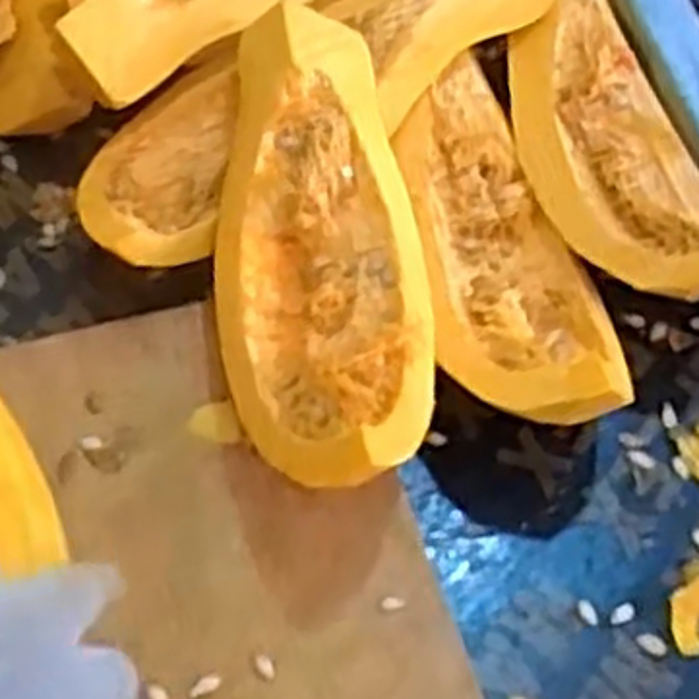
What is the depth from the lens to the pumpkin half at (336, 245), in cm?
62.0
